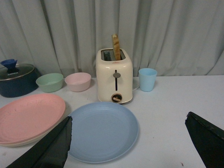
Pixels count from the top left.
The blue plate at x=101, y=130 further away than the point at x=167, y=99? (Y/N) N
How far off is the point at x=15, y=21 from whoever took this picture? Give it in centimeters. 57.3 cm
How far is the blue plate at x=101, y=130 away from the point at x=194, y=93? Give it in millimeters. 425 mm
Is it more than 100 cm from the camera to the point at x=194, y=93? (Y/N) N
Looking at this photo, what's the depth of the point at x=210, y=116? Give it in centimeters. 46.7 cm
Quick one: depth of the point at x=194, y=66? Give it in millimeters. 675 mm
